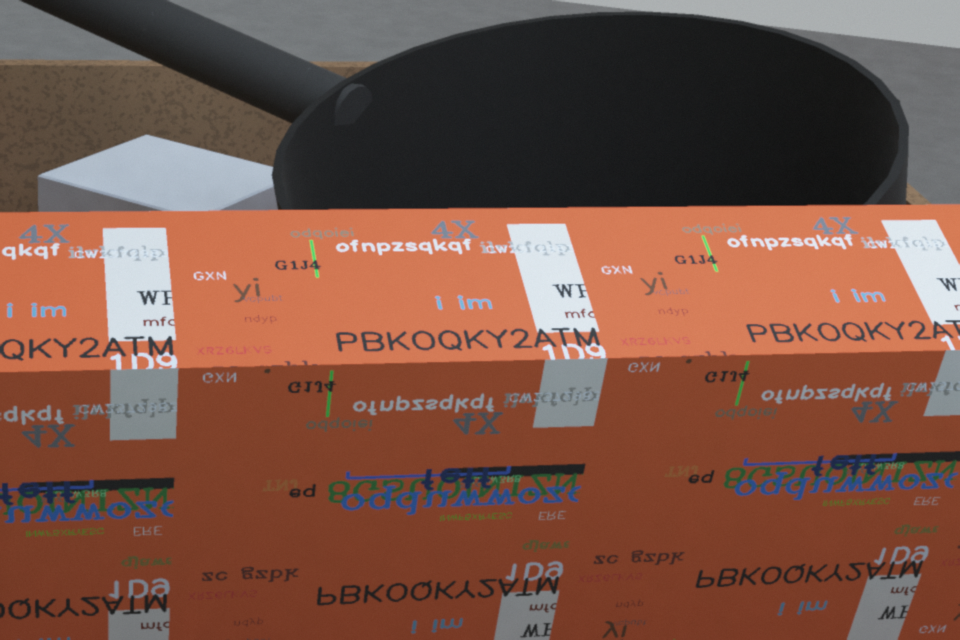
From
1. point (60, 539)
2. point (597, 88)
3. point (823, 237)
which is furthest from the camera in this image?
point (597, 88)

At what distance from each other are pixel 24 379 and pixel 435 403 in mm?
94

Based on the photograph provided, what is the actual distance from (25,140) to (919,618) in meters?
0.512

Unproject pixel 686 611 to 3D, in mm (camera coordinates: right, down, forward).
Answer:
(54, 77, 559)

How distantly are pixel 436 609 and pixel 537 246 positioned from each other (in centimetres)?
9.7

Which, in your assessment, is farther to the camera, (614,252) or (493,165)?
(493,165)

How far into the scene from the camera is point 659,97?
2.507 ft

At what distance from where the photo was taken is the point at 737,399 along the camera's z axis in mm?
510

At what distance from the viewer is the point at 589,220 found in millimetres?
534

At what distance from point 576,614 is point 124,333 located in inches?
5.79

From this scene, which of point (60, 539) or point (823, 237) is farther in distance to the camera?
point (823, 237)

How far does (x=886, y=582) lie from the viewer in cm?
56.5

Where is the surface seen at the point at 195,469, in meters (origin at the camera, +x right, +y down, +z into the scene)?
(-0.066, 0.035, 0.495)

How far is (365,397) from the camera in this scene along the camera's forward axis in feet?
1.605

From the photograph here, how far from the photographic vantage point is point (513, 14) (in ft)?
17.056

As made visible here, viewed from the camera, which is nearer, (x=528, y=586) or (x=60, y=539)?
(x=60, y=539)

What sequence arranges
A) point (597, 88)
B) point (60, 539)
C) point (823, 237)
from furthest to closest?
1. point (597, 88)
2. point (823, 237)
3. point (60, 539)

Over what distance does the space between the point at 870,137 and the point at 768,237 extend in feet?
0.573

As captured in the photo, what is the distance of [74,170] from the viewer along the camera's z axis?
33.80 inches

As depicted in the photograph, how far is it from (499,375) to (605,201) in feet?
1.004

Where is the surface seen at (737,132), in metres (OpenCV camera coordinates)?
(0.092, -0.067, 0.757)

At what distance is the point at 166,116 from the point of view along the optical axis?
0.951 meters

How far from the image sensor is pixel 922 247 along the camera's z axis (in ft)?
1.777
